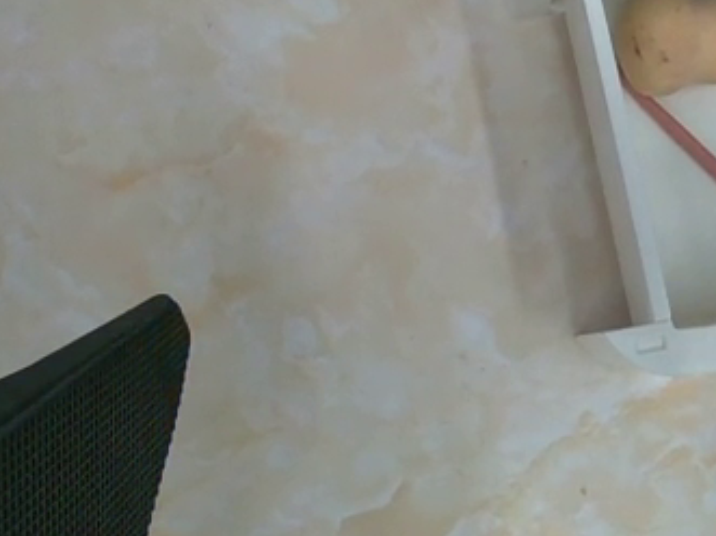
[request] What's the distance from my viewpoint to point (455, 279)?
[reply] 35.5 centimeters.
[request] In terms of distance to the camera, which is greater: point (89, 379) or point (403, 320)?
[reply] Point (403, 320).
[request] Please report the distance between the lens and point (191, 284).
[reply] 36.6 centimeters.
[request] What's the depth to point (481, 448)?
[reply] 34.9 centimeters.
